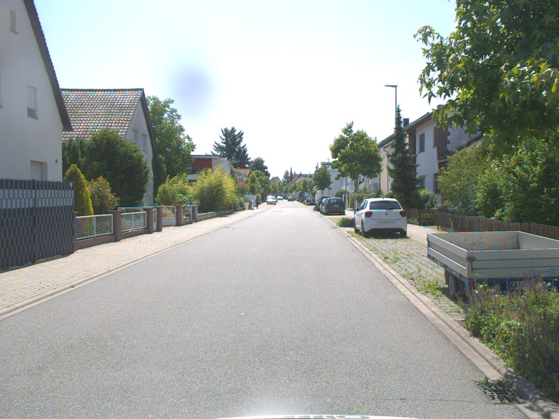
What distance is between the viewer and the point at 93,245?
57.8ft

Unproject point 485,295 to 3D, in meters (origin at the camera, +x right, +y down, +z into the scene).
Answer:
(2.66, 1.06, 7.20)

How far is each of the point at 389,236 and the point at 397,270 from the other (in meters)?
9.64

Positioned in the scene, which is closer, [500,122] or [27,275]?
[500,122]

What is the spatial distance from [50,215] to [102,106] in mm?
23681

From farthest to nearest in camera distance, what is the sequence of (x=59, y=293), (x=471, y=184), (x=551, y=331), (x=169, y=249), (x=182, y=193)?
(x=182, y=193) > (x=471, y=184) > (x=169, y=249) > (x=59, y=293) > (x=551, y=331)

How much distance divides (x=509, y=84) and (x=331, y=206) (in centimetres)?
4359

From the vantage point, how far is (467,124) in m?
6.16

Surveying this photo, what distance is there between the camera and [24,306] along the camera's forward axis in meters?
8.55

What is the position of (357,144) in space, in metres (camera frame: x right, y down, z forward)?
(4.11, -3.29, 29.78)

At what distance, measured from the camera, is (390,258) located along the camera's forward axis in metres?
13.9

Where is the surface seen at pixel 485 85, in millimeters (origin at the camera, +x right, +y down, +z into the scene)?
(2130, -1230, 5779)

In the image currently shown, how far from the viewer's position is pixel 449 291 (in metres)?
9.09

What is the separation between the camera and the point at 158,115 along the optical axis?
50.2 m

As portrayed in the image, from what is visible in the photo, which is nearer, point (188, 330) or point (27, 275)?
point (188, 330)

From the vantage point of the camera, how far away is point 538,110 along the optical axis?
5.55m

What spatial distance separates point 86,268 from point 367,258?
6.71 meters

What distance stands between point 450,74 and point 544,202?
11.3m

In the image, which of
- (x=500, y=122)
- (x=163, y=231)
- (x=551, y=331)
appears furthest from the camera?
(x=163, y=231)

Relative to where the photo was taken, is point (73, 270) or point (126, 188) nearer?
point (73, 270)

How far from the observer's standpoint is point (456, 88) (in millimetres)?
6256

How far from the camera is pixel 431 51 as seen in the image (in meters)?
6.28

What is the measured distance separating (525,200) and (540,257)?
31.2ft
